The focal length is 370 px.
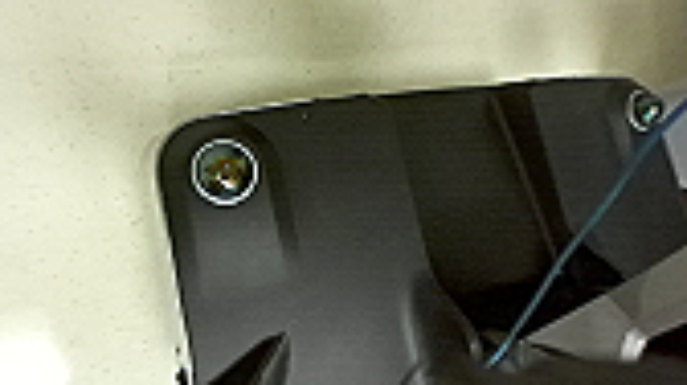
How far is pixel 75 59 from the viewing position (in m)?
0.540

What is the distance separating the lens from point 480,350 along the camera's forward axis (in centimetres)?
30.4

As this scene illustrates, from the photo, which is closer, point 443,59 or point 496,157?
point 496,157

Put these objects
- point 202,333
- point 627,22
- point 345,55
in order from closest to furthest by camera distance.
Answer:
1. point 202,333
2. point 345,55
3. point 627,22

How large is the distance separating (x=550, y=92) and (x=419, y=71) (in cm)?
30.8

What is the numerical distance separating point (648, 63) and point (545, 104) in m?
0.779

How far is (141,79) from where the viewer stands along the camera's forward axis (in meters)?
0.565

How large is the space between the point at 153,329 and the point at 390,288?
40.2 cm

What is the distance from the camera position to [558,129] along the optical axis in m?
0.455

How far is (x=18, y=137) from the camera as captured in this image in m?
0.515

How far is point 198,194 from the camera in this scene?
31.0 cm

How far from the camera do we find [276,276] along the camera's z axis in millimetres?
322

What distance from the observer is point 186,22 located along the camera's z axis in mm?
591

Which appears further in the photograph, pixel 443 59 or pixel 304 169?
pixel 443 59

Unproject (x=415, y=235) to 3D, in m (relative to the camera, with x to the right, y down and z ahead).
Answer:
(0.069, 0.041, 0.358)

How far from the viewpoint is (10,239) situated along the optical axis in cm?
50.5

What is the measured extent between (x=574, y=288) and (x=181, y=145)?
16.52 inches

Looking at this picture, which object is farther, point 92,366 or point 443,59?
point 443,59

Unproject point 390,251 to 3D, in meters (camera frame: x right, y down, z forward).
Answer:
(0.044, 0.056, 0.350)

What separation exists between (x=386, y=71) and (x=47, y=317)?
663 millimetres

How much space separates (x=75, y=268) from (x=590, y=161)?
0.706 m

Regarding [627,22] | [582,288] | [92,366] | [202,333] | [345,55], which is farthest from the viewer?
[627,22]

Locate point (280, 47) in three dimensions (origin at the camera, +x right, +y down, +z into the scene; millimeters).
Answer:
(-109, -251, 638)
